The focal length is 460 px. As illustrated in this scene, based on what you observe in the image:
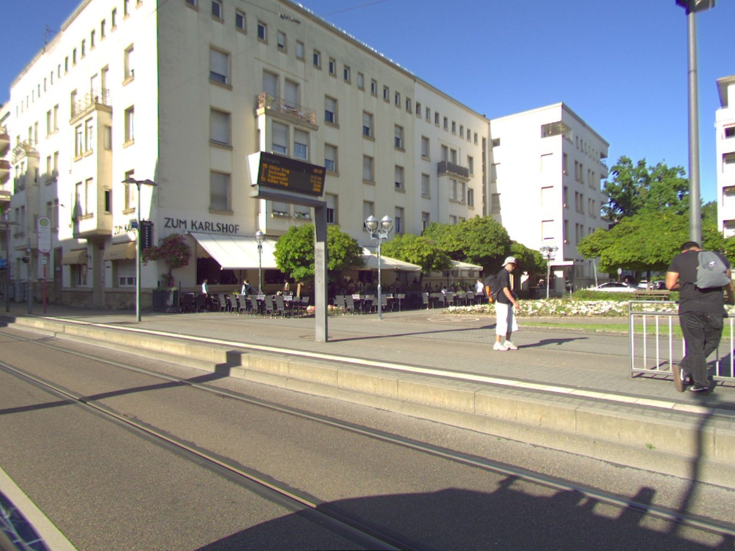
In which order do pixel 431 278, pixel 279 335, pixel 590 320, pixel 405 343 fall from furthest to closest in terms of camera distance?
pixel 431 278 > pixel 590 320 > pixel 279 335 > pixel 405 343

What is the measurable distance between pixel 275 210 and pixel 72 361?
18.3 metres

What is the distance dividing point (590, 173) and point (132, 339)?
54.5 metres

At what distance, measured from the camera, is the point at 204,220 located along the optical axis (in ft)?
78.3

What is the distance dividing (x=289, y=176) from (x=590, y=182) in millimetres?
52907

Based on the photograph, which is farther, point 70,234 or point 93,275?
point 70,234

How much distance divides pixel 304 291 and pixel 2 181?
130 feet

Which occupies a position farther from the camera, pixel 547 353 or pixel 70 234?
pixel 70 234

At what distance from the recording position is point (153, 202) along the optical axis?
22329 millimetres

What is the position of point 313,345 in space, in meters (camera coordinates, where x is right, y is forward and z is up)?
(-1.06, 8.89, -1.32)

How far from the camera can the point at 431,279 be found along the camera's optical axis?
40.5 m

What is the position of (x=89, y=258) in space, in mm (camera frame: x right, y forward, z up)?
(-16885, 27593, 1014)

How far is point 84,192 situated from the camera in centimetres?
2611

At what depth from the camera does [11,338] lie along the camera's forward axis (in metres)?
13.4

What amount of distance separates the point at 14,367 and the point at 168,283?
1398cm

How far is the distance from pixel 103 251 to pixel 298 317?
1586 cm

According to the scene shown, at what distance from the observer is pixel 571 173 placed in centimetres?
4771

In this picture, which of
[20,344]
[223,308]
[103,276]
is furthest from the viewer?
[103,276]

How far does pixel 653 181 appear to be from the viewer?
71.9 m

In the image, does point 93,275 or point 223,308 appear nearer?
point 223,308

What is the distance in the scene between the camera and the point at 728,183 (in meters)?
38.7

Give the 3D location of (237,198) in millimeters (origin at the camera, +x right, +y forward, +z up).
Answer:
(-7255, 25455, 4168)

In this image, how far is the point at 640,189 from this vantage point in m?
68.8
